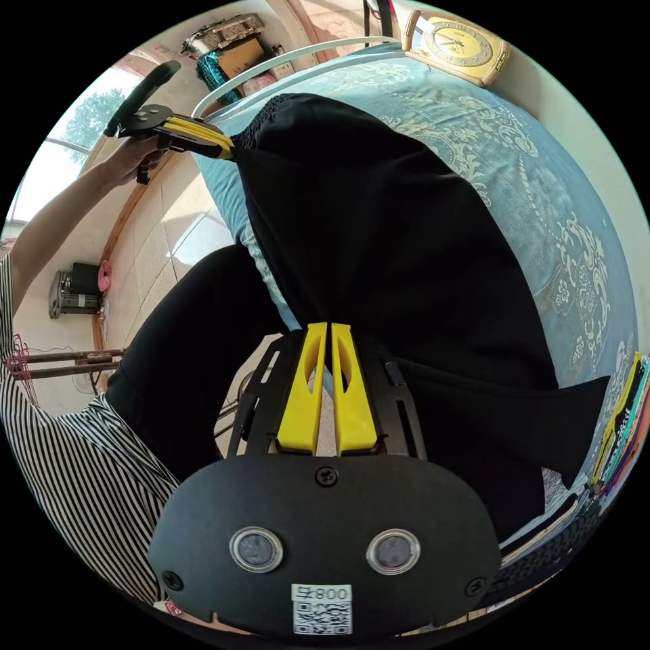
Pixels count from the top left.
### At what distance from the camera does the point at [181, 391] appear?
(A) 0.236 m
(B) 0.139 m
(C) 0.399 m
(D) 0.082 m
(A)

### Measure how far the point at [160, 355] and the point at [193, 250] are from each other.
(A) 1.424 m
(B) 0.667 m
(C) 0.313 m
(A)

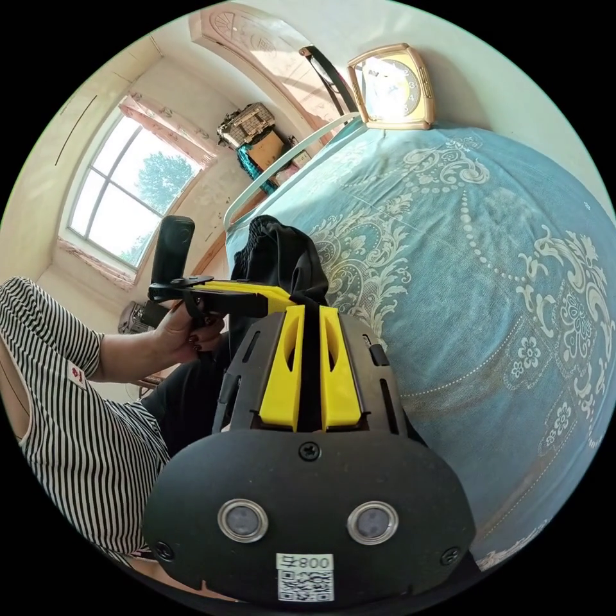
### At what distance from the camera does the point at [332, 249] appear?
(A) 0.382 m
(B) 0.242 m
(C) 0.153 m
(A)

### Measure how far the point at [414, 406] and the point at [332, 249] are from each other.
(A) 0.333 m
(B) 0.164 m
(A)

